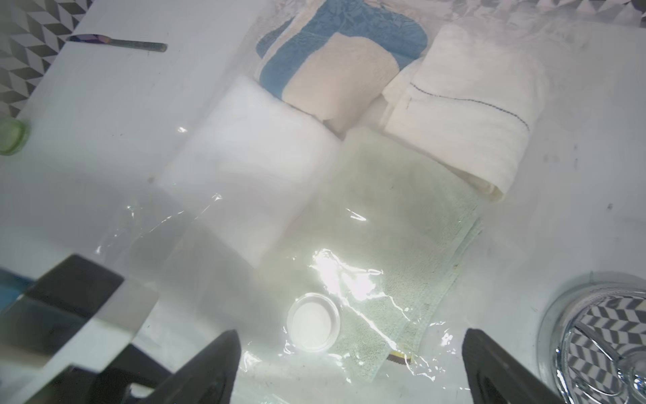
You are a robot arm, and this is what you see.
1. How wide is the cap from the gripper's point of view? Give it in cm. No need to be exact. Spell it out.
five centimetres
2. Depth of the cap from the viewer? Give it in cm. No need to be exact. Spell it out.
twenty-three centimetres
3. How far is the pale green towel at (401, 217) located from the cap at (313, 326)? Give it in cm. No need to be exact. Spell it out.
fourteen centimetres
